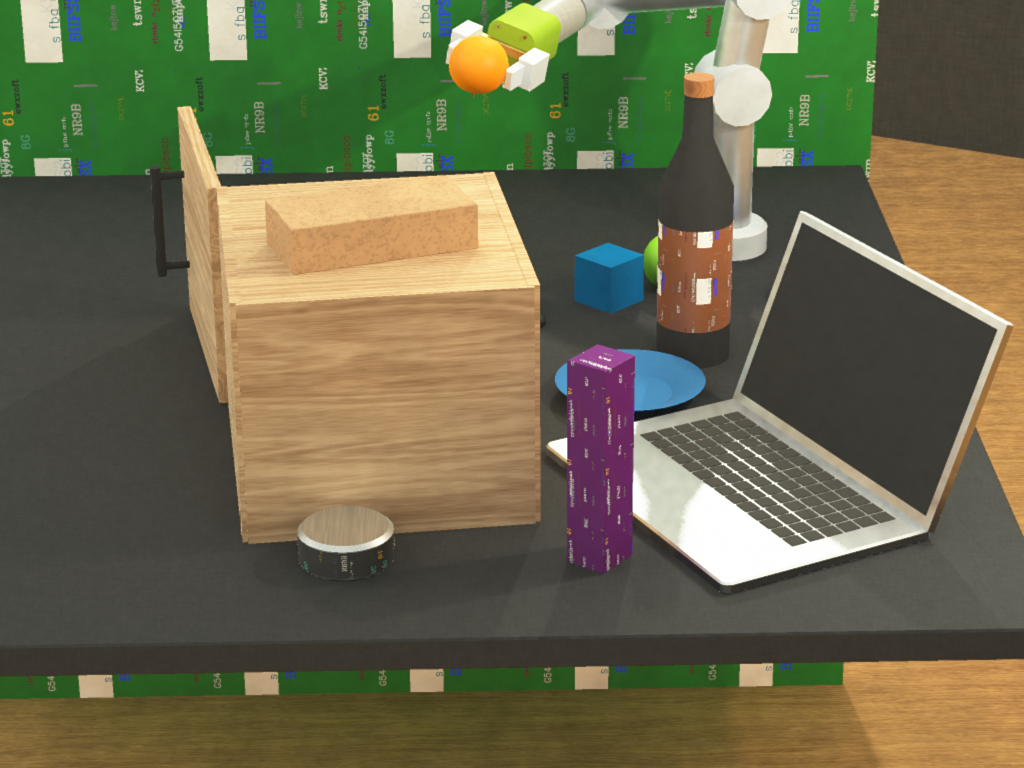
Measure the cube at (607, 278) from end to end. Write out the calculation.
Physical size: about 7.4 cm
Edges: (575, 278), (643, 278)
Size in the image = 643 - 575 = 68 px
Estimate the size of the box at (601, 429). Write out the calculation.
Physical size: about 20.2 cm
Edges: (601, 345), (601, 572)
Size in the image = 572 - 345 = 227 px
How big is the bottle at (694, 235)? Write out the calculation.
Physical size: about 30.0 cm
Edges: (691, 362), (699, 73)
Size in the image = sqrt((699 - 691)^2 + (362 - 73)^2) = 289 px
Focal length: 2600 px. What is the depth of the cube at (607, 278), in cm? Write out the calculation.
Distance = focal length * physical size / size in the image = 2600 * 7.4 / 68 = 282.9 cm
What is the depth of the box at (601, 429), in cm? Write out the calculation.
Distance = focal length * physical size / size in the image = 2600 * 20.2 / 227 = 231.4 cm
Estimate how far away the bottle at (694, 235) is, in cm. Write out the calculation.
Distance = focal length * physical size / size in the image = 2600 * 30.0 / 289 = 269.9 cm
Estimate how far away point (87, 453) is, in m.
2.508
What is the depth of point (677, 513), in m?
2.358
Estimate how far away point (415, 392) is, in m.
2.298
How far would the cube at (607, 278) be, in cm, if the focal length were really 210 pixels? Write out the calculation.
Distance = focal length * physical size / size in the image = 210 * 7.4 / 68 = 22.9 cm
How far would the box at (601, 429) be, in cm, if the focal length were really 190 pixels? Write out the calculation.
Distance = focal length * physical size / size in the image = 190 * 20.2 / 227 = 16.9 cm
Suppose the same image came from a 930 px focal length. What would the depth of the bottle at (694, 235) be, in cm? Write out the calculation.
Distance = focal length * physical size / size in the image = 930 * 30.0 / 289 = 96.5 cm
